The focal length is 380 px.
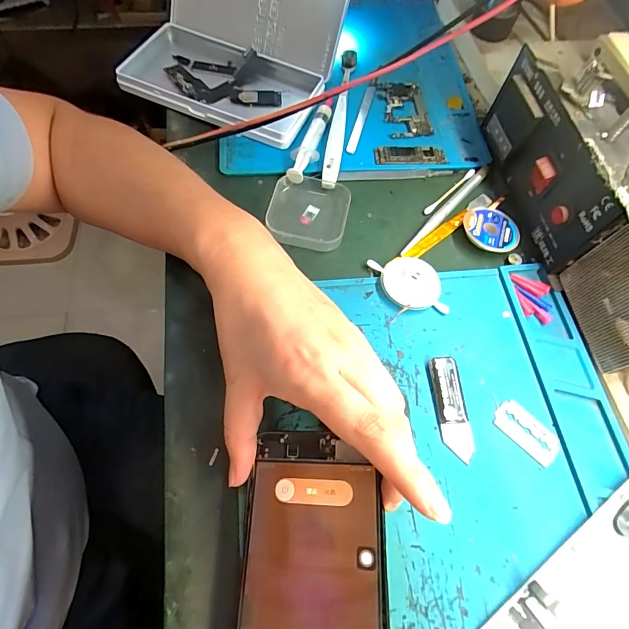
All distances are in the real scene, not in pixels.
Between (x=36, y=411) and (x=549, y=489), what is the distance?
46.0 cm

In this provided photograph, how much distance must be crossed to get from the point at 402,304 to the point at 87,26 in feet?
3.096

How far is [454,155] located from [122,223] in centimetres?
28.7

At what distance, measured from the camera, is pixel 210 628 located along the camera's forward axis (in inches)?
7.92

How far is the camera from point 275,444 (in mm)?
227

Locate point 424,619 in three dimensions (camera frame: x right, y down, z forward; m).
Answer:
(0.059, 0.164, 0.206)

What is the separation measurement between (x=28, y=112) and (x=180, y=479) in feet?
0.930

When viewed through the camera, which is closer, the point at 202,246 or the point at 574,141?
the point at 202,246

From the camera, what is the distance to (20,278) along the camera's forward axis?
1.018 meters

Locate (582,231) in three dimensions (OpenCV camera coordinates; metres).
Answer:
(0.181, -0.056, 0.259)

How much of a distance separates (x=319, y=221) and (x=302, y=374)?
16.6 cm

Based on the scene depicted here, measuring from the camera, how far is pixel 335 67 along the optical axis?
0.377 m

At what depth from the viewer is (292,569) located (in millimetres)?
197

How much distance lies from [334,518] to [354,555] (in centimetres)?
1.9

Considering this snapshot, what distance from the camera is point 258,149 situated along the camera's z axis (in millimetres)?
341

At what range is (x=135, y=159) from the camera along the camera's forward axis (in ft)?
0.861

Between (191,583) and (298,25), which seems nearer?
(191,583)

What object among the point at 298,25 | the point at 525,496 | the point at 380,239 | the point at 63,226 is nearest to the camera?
the point at 525,496

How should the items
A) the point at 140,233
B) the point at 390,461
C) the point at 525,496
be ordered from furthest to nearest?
the point at 140,233, the point at 525,496, the point at 390,461

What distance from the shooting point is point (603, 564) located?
217 mm

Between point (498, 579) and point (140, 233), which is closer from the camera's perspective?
point (498, 579)

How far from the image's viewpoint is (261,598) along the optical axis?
193 millimetres

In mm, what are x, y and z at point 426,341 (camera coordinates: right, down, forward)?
(80, 19, 275)
